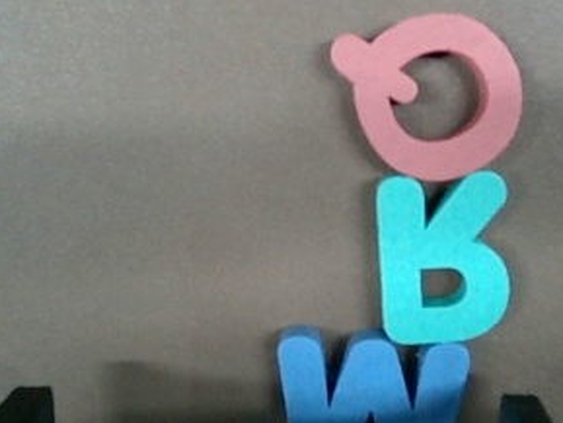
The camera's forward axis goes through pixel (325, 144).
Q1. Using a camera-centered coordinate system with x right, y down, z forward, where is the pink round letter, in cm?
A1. (0.9, -1.6, 14.6)

